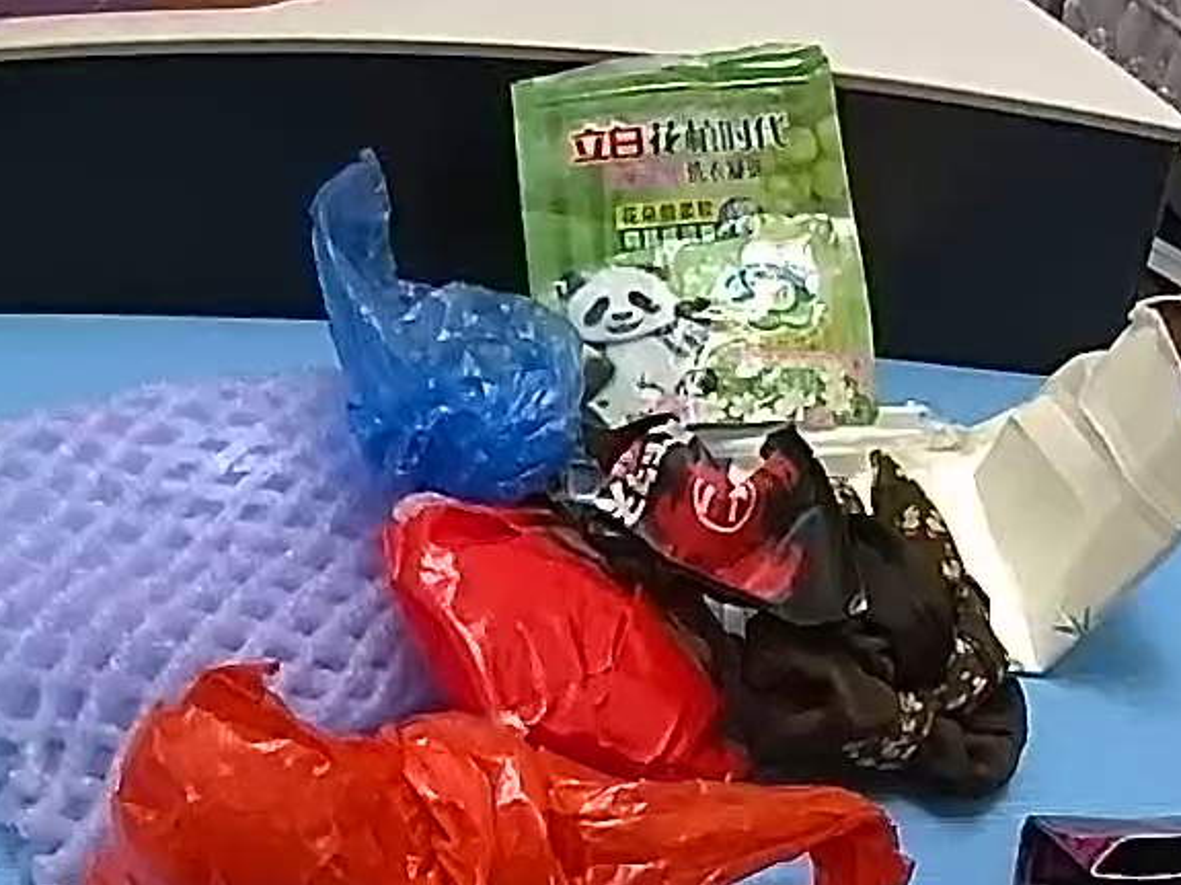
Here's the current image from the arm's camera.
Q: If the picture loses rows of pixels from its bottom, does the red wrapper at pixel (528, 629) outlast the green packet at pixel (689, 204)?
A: No
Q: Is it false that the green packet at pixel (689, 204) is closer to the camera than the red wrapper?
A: Yes
